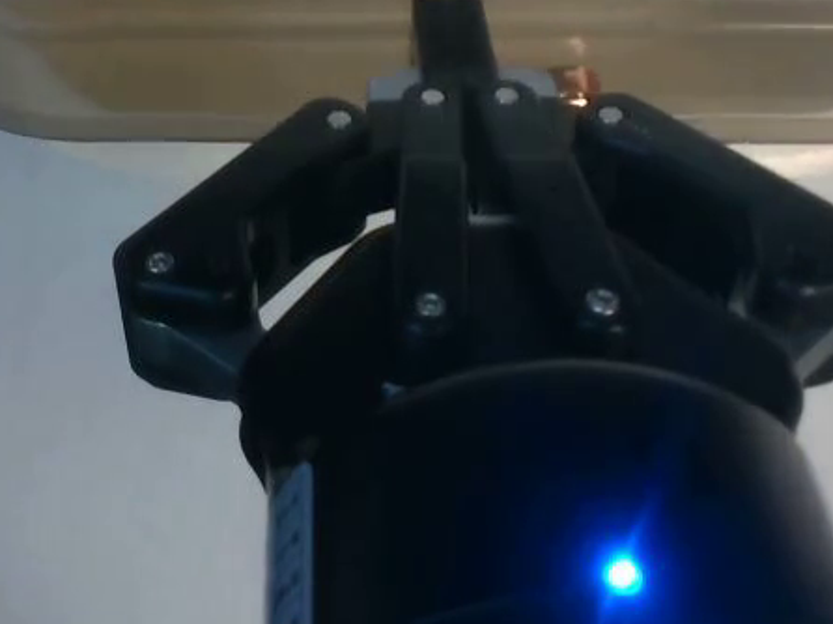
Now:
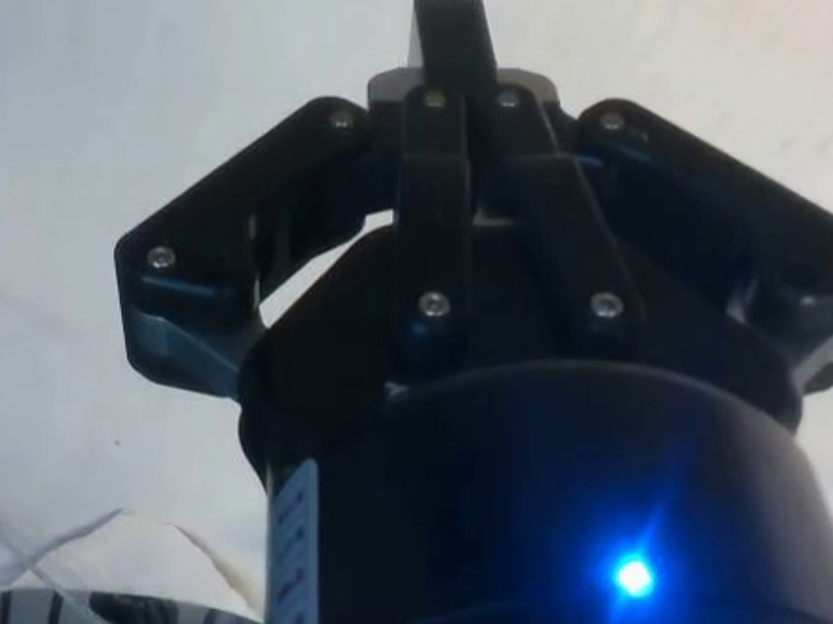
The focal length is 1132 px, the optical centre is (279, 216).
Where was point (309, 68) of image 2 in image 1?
hidden
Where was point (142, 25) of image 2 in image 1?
[77, 359]
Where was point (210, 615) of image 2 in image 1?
out of view
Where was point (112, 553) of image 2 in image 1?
out of view
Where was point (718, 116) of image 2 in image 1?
hidden
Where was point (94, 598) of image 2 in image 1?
out of view
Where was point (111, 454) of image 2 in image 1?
out of view
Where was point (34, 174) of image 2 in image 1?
out of view
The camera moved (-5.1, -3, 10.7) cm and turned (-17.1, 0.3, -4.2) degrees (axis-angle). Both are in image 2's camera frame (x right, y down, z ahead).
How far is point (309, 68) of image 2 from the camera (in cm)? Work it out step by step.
Match in image 1: hidden, so can't triangulate
Depth by eye ~ 51.2 cm
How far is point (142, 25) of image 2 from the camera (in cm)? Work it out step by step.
Match in image 1: (77, 359)
Lens distortion: small
Corrected for the turn = (77, 359) rotated by (17.1, -0.3, 4.2) degrees = (71, 3)
Parallax in x = 71 - 142 = -71 px
Pixels from centre = 71 - 279 = -208 px
Depth = (focal length * move right - pixels from centre * move ahead) / parallax = (1132 * (-5.1) - (-208) * 10.7) / (-71) = (-5773.2 - (-2225.6)) / (-71) = -3547.6 / (-71) = 50.0 cm
